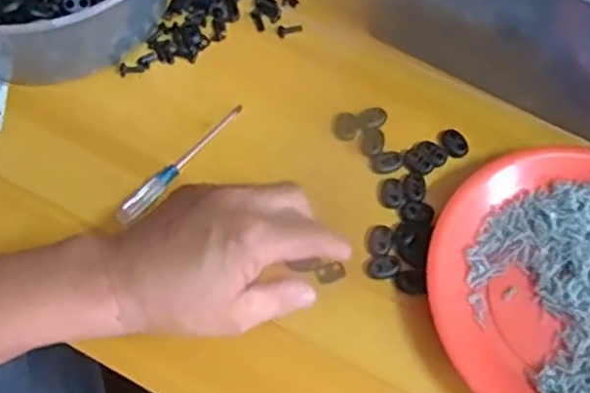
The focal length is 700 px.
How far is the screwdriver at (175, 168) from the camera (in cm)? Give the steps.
Edges: (116, 222), (241, 110)
Physical span parallel to the image plane ~ 11.7 cm
Apparent span = sqrt((241 - 116)**2 + (222 - 110)**2) = 168 px
Distance from the camera = focal length * physical span / apparent span = 700 * 11.7 / 168 = 48.7 cm
